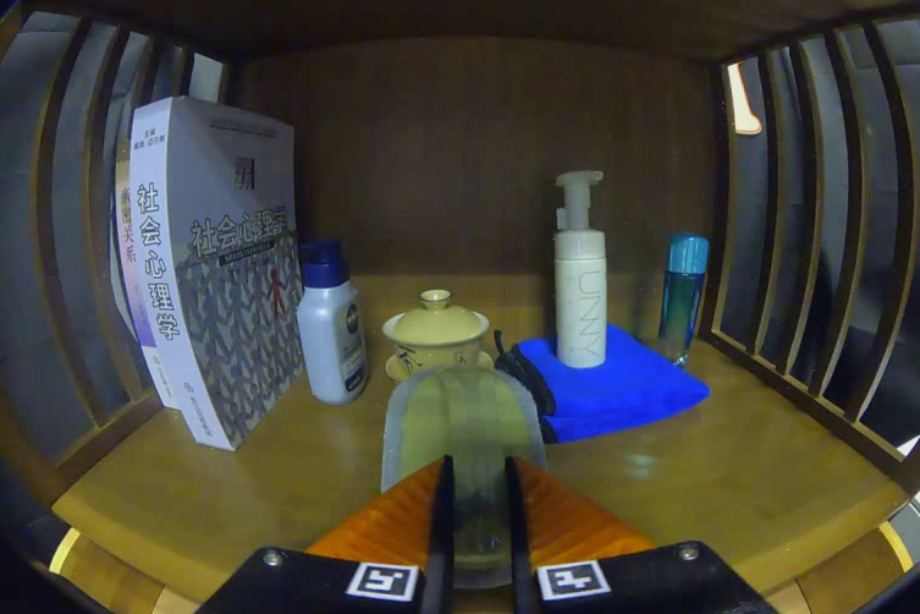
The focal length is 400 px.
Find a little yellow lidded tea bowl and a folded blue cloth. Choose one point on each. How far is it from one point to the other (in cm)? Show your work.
Little yellow lidded tea bowl: pixel (435, 327), depth ≈ 28.7 cm
Folded blue cloth: pixel (626, 385), depth ≈ 27.6 cm
Offset in the image plane ≈ 15.0 cm
Depth offset = 28.7 - 27.6 = 1.1 cm
Straight-line distance = sqrt(offset in the image plane^2 + depth offset^2) = sqrt(15.0^2 + 1.1^2) = 15.0 cm
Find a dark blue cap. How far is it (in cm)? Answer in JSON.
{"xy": [324, 266], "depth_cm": 25.7}
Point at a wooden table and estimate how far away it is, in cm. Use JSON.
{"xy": [748, 473], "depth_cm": 18.4}
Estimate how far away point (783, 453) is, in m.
0.193
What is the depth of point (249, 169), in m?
0.240
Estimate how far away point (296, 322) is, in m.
0.324
